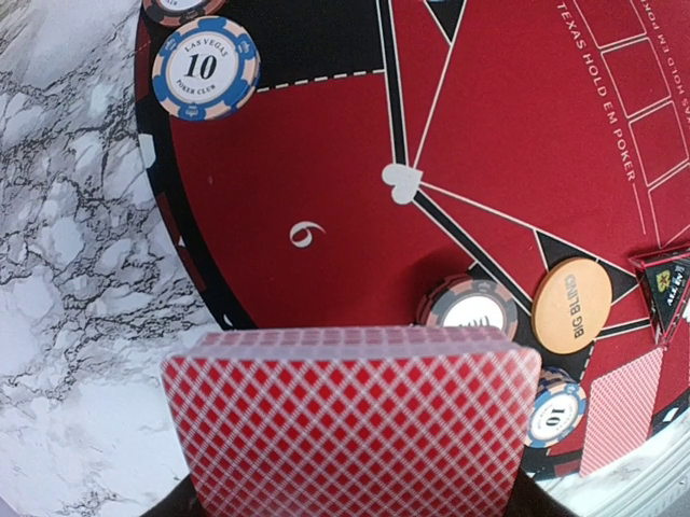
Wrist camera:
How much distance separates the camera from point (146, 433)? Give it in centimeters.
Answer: About 16cm from the camera.
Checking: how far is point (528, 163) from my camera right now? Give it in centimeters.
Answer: The depth is 14cm.
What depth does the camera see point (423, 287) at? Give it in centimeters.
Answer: Roughly 15cm.
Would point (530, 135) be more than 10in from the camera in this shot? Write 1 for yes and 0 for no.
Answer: 0
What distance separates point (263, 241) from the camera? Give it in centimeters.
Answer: I'd say 14cm.
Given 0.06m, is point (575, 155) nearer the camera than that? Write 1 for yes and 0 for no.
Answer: 0
